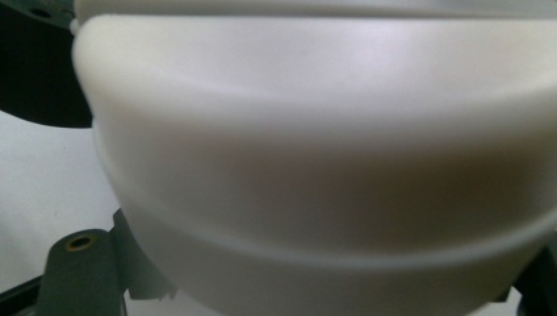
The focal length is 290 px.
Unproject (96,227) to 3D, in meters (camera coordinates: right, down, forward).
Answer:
(-0.101, 0.039, 0.158)

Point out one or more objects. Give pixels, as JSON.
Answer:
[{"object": "cream lid", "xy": [314, 163]}]

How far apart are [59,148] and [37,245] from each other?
85mm

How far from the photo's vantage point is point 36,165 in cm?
19.2

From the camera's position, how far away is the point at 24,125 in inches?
8.94

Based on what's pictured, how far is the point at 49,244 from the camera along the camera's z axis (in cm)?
14.8

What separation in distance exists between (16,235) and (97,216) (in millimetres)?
39

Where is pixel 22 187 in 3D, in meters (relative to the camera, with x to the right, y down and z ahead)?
(-0.159, 0.019, 0.177)

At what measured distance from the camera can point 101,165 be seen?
0.196 m

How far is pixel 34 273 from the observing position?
13.7cm

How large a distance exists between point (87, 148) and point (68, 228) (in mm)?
72

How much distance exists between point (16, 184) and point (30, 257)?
0.064m

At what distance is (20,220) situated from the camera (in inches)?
6.25

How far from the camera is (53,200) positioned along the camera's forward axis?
0.557 ft

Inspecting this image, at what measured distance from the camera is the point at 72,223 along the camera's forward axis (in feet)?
0.522
